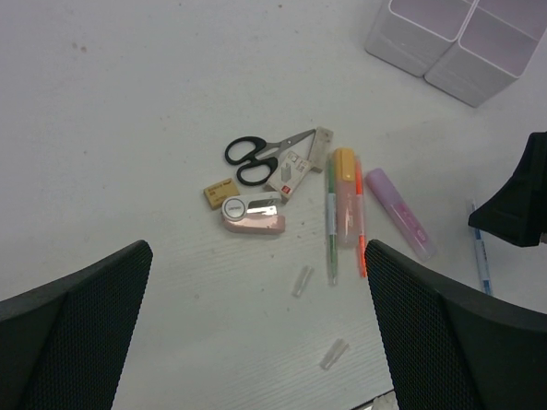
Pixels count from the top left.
The distance between the lens and the surface at (517, 322) is 67 millimeters.
The range offset of the surface at (198, 316) beyond the surface at (409, 330) is 237 millimeters.
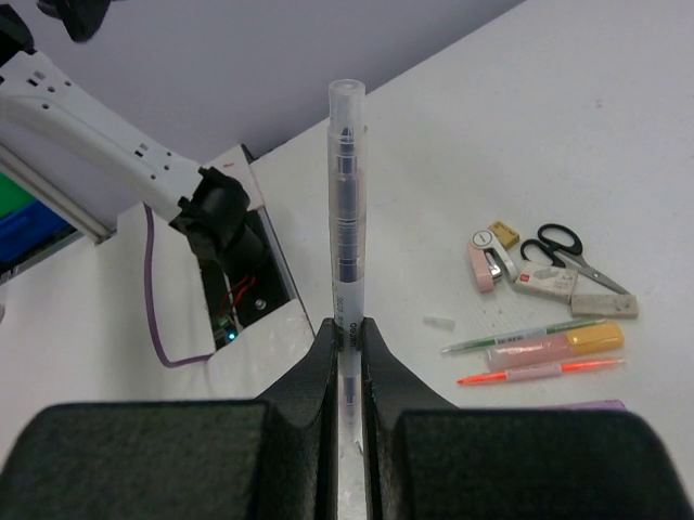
The distance between the lens and the surface at (395, 280) is 505 millimeters.
